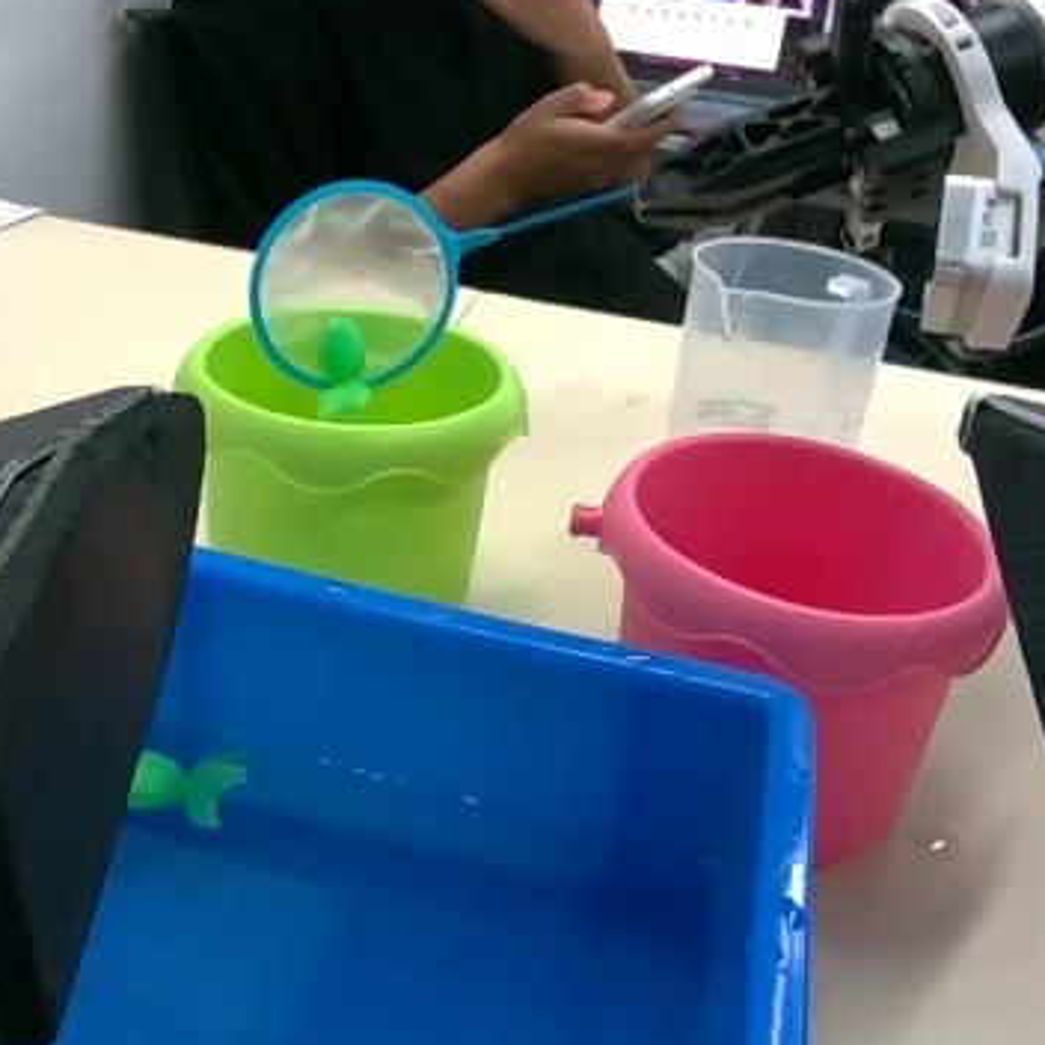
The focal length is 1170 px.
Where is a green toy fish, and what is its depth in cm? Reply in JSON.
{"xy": [161, 782], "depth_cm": 28.2}
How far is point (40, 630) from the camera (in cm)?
6.2
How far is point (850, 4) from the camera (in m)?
0.361
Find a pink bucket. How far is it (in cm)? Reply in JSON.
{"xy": [797, 559], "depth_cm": 34.4}
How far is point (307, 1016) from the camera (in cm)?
23.6
